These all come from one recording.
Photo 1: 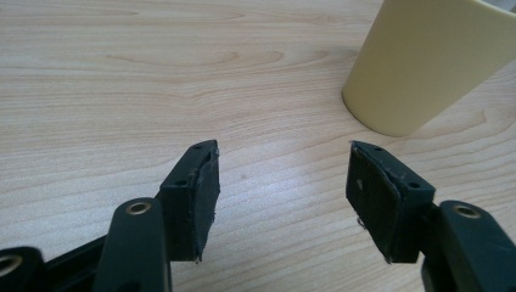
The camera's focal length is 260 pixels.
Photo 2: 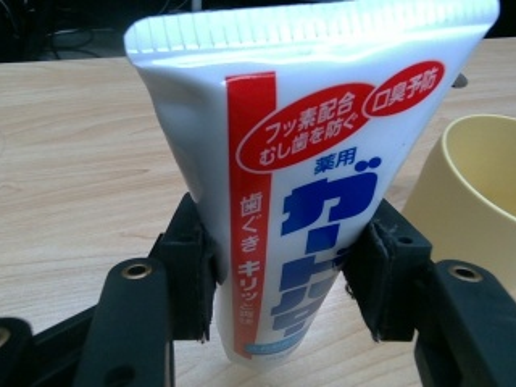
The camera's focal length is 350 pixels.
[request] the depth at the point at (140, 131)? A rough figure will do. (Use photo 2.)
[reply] Around 304mm.
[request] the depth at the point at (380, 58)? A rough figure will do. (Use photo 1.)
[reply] About 171mm.
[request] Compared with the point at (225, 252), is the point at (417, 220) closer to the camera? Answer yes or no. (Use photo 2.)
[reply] no
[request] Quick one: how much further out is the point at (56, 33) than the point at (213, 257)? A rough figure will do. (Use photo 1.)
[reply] by 62mm
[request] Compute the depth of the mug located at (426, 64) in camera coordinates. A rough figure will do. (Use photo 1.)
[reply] The mug located at (426, 64) sits about 151mm away.
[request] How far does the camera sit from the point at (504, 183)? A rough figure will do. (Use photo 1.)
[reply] Approximately 204mm.
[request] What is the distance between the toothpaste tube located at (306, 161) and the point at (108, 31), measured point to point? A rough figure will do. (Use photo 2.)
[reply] About 1806mm.
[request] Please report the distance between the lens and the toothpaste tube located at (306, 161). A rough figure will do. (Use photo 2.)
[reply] About 61mm.
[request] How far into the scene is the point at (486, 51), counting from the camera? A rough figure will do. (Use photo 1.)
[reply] 135mm, roughly.
